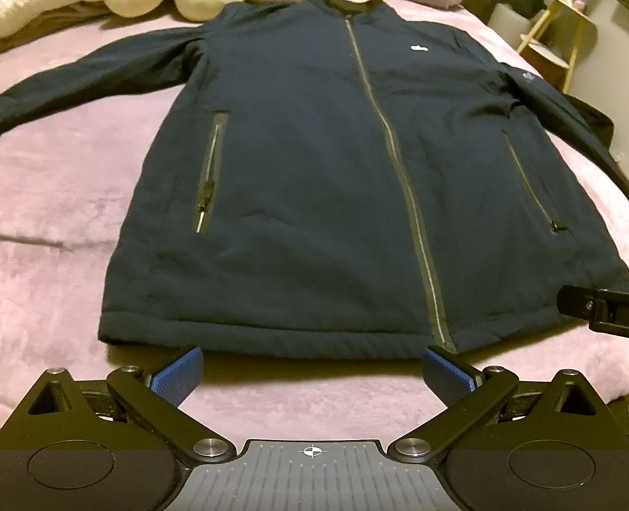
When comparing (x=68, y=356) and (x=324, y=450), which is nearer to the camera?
(x=324, y=450)

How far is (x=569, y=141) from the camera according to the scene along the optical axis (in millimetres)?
432

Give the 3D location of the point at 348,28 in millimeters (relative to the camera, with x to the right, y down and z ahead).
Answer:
(62, -414, 525)

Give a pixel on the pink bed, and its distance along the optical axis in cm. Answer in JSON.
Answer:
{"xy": [36, 255], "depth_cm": 24.7}

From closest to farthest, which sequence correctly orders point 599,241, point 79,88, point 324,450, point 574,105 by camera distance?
1. point 324,450
2. point 599,241
3. point 79,88
4. point 574,105

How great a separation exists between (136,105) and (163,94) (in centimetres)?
4.2

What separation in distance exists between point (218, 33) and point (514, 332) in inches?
21.33

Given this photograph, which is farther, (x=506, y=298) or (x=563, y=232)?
(x=563, y=232)

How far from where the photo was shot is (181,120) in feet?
1.012

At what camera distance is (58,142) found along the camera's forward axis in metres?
0.320

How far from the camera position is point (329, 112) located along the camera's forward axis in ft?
1.173

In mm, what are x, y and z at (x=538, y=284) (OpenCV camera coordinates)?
(207, 25, 268)

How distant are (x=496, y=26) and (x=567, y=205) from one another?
7.831ft

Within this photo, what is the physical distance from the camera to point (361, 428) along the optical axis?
0.710ft

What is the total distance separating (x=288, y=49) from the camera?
43.8 cm

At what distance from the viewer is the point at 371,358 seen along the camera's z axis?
22.8 centimetres

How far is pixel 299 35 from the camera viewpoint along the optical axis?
47.4cm

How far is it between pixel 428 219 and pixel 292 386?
0.181 m
